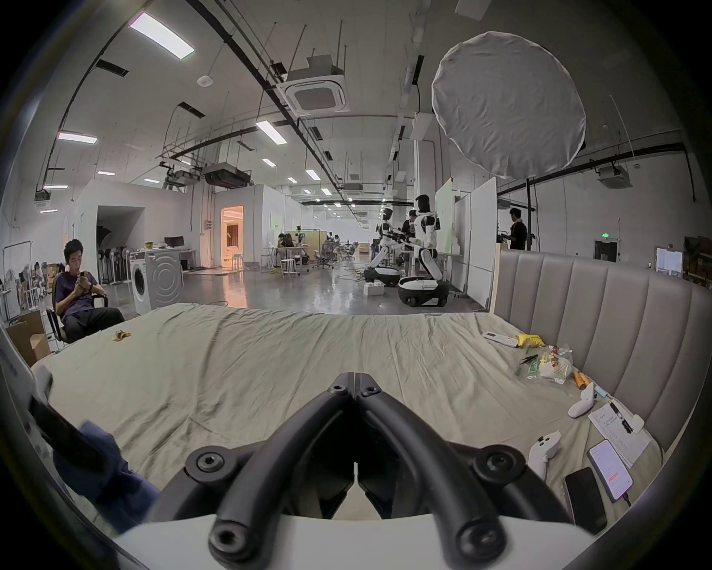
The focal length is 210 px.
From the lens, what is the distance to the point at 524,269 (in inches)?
28.30

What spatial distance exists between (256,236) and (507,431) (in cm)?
758.3

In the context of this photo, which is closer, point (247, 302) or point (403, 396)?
point (403, 396)

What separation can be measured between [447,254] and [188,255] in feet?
26.221

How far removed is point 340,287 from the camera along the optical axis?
419.0 cm

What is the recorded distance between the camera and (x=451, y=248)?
344.3 cm

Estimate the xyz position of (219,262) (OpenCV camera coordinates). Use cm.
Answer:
(-494.9, -81.0, 656.0)

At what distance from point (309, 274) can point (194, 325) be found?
16.263 feet

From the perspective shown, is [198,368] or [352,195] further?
[352,195]

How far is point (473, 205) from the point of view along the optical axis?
112.44 inches

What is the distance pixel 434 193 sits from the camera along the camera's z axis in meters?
5.524

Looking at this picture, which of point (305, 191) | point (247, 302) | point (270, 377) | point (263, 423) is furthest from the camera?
point (305, 191)

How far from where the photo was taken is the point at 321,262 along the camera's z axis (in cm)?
676.5

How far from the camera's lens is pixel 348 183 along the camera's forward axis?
7420mm

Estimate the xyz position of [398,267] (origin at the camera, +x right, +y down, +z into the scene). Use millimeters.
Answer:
(918, -386, 4551)

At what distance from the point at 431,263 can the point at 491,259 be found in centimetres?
84.5

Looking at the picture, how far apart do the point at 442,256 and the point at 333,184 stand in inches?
212.52

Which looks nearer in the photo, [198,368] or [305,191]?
[198,368]

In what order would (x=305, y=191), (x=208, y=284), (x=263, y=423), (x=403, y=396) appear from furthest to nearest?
(x=305, y=191)
(x=208, y=284)
(x=403, y=396)
(x=263, y=423)

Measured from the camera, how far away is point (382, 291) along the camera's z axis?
3488mm

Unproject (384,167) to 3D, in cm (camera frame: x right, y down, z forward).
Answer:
(109.2, -451.4, 723.1)

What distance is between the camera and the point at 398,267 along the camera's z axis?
455.1cm

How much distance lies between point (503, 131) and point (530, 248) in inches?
29.68
